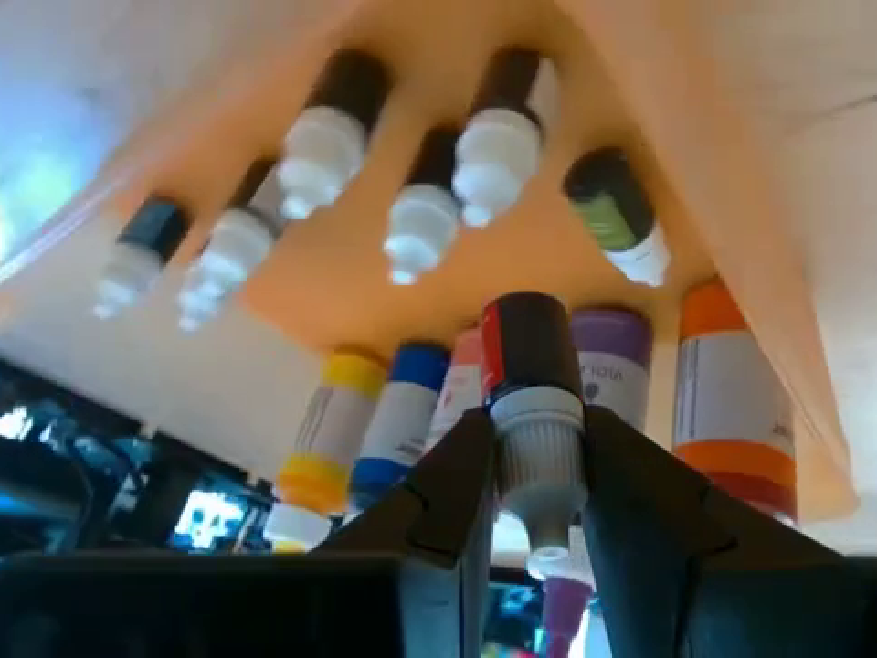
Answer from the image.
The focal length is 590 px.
Q: Edge to edge, how wide is the brown-labelled dropper bottle at 530,382?
A: About 1.4 centimeters
Q: What length does the small white-capped bottle at 327,136 have?
A: About 4.8 centimeters
Q: To pick up the small white-capped bottle at 327,136, how wide is it across?
A: About 1.8 centimeters
Q: How far from the camera would you say the small white-capped bottle at 327,136 is?
A: About 14.1 centimeters
Q: Tell me the distance from the viewpoint to the red label at 490,320.
A: About 11.0 centimeters
